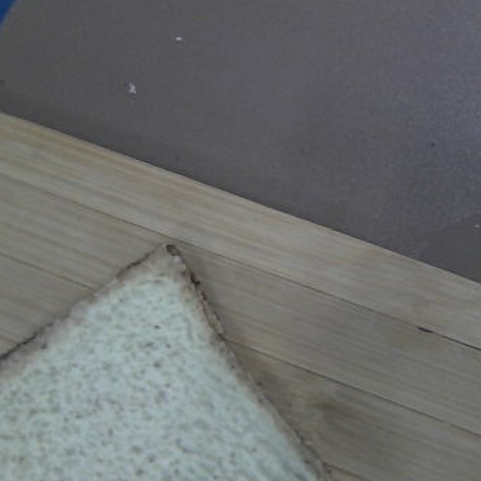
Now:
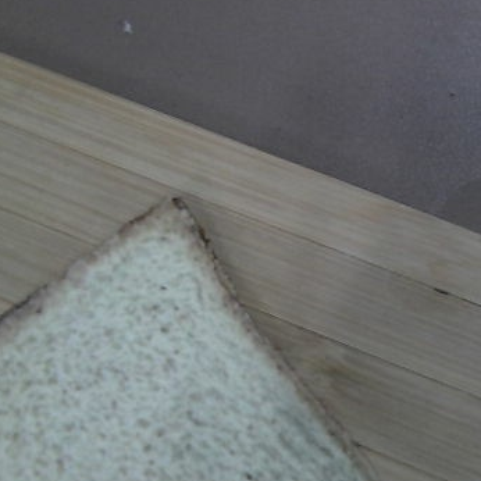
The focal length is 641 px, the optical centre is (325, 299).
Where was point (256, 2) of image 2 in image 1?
[250, 62]
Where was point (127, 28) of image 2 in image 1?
[131, 89]
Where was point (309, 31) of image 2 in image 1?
[299, 88]
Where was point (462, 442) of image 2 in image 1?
[446, 470]
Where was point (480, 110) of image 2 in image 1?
[459, 158]
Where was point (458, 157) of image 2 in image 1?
[439, 202]
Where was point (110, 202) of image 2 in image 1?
[118, 253]
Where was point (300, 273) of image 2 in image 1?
[294, 315]
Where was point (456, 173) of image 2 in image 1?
[438, 217]
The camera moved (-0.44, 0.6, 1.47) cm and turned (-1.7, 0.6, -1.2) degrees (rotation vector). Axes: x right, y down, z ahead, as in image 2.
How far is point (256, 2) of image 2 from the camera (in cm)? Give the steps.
Same point in image 1: (250, 62)
Lens distortion: small
Corrected for the turn = (250, 62) rotated by (1.7, -0.6, 1.2) degrees = (248, 38)
Disparity in y = 38 − 2 = 36 px
Pixels from centre = 38 − 299 = -261 px
Depth = (focal length × move down − pixels from centre × move ahead) ÷ disparity = (641 × 0.6 − (-261) × 1.47) ÷ 36 = (384.6 − (-383.67)) ÷ 36 = 768.27 ÷ 36 = 21.3 cm
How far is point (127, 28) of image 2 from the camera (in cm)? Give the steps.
Same point in image 1: (131, 89)
Lens distortion: small
Corrected for the turn = (131, 89) rotated by (1.7, -0.6, 1.2) degrees = (126, 63)
Disparity in y = 63 − 28 = 35 px
Pixels from centre = 63 − 299 = -236 px
Depth = (focal length × move down − pixels from centre × move ahead) ÷ disparity = (641 × 0.6 − (-236) × 1.47) ÷ 35 = (384.6 − (-346.92)) ÷ 35 = 731.52 ÷ 35 = 20.9 cm
